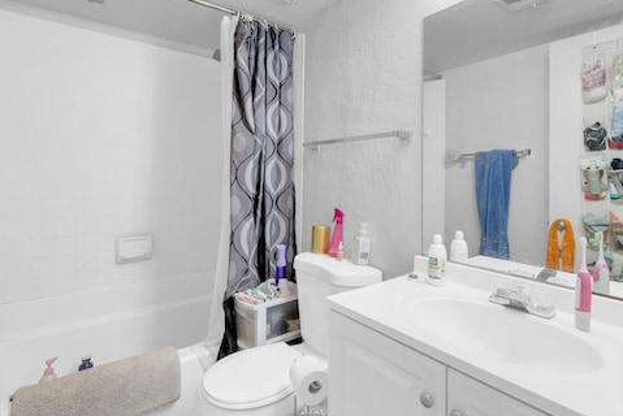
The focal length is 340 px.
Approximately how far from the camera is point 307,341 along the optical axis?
5.47 ft

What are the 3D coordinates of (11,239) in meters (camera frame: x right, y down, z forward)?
(-1.69, 0.17, 1.91)

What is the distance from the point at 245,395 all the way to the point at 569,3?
1.66m

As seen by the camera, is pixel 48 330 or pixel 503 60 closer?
pixel 503 60

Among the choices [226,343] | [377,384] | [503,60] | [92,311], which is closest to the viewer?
[377,384]

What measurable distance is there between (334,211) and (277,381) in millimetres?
840

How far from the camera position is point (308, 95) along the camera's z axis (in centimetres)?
200

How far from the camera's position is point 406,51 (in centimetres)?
145

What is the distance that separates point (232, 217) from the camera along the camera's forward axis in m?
1.82

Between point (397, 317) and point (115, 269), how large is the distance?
1.97m

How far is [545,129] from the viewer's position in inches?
42.1

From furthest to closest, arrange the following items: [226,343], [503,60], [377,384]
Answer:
1. [226,343]
2. [503,60]
3. [377,384]

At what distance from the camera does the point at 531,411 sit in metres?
0.65

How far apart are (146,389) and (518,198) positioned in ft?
5.29

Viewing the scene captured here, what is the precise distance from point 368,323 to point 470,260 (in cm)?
54

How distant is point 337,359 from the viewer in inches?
42.1

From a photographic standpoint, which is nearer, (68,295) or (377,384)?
(377,384)

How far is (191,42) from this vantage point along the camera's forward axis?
2.34 meters

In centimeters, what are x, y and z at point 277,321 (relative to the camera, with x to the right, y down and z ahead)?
(-17, 58, 178)

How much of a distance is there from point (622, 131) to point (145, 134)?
2.43 metres

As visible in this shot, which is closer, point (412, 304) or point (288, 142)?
point (412, 304)

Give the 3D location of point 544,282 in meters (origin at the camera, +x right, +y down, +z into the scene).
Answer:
(0.73, 0.23, 1.08)

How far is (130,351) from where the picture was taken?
7.25ft
